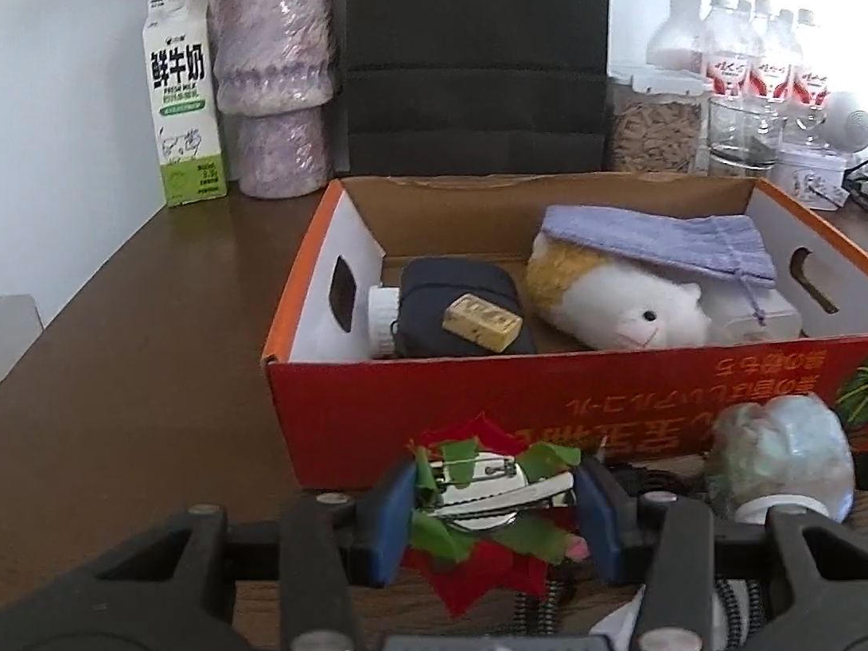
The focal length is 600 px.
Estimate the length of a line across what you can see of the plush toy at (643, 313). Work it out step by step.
Actual span: about 11.2 cm
Edge pixels: (525, 278), (708, 333)
Span in the image = sqrt((708 - 525)^2 + (333 - 278)^2) = 191 px
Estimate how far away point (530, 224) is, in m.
0.435
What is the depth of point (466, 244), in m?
0.439
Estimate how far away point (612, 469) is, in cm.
25.1
